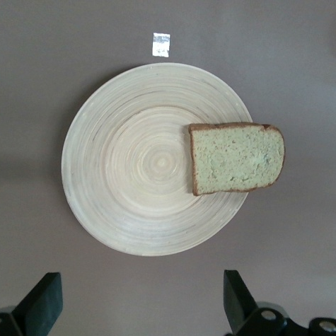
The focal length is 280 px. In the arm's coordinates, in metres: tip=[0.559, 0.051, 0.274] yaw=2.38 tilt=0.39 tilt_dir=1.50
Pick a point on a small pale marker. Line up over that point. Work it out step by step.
Small pale marker: pixel (160, 44)
Where the gripper would land: (108, 151)
Gap right in the picture ≈ 0.086 m
Gap up in the picture ≈ 0.142 m
Picture right, in the arm's axes = (cos(yaw), sin(yaw)) = (cos(2.38), sin(2.38)) = (-0.724, 0.690)
Picture up, in the arm's axes = (-sin(yaw), cos(yaw)) = (-0.690, -0.724)
Move = gap right × picture right + gap up × picture up = 0.086 × (-0.724, 0.690) + 0.142 × (-0.690, -0.724) = (-0.160, -0.043) m
Target = tip + move = (0.559, 0.051) + (-0.160, -0.043) = (0.399, 0.008) m
Distance to move = √((-0.160)² + (-0.043)²) = 0.166 m
Already lined up (within 0.02 m)? 0.166 ≥ 0.02, so no
